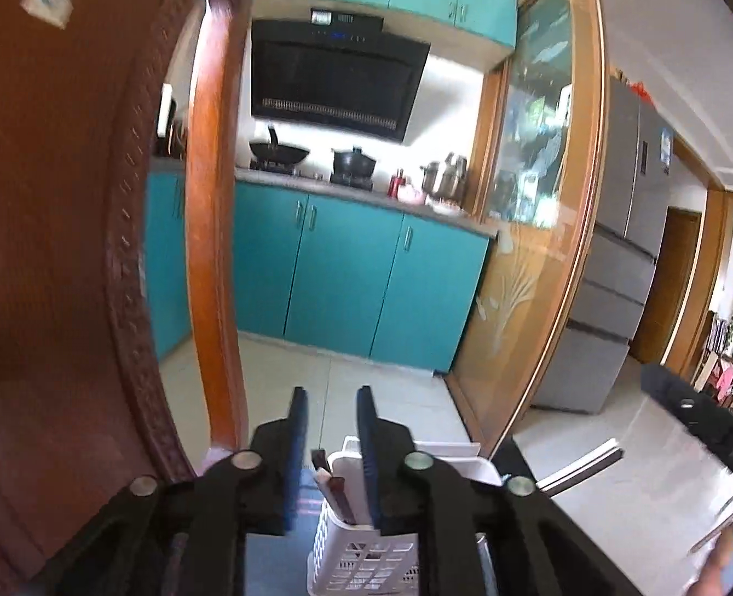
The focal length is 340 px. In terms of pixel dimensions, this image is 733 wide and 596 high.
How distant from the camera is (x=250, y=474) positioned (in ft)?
0.228

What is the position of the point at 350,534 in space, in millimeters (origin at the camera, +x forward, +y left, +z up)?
(173, 7, -149)

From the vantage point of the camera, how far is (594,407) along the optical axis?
1.365 metres

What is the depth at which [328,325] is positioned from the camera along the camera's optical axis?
4.839 ft

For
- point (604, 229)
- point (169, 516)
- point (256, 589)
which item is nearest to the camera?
point (169, 516)

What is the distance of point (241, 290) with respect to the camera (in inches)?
55.59

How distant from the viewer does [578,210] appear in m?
0.824

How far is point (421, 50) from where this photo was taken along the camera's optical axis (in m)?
1.314

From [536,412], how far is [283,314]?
128.1cm

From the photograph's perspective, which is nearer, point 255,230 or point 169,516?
point 169,516

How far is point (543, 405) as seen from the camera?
1.379 metres

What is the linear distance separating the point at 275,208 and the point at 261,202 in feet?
0.213

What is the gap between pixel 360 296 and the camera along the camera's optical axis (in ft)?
4.703

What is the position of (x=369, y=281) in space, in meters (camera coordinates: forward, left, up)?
(1.415, -0.014, 0.071)

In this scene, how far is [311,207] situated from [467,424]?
106.7 centimetres

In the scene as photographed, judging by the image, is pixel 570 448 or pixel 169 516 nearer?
pixel 169 516

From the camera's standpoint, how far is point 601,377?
1315mm

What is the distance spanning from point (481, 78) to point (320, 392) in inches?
69.82

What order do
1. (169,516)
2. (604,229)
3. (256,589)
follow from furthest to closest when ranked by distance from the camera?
(604,229)
(256,589)
(169,516)

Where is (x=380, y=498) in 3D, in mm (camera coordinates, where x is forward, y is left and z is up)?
(68, -4, -47)

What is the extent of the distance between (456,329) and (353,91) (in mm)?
1270

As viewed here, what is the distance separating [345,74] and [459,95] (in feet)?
1.985
